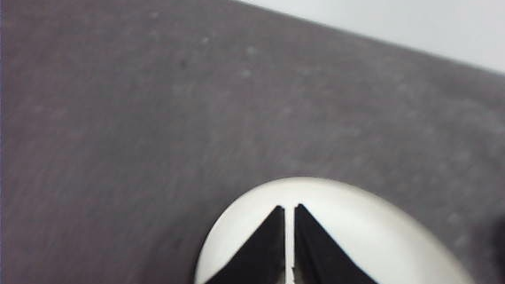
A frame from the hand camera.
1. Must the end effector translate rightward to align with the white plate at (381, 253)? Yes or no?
yes
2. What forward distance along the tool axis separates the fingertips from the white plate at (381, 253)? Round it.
0.15 m
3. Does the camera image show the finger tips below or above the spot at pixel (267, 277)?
above
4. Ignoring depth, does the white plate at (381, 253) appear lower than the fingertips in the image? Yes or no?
yes
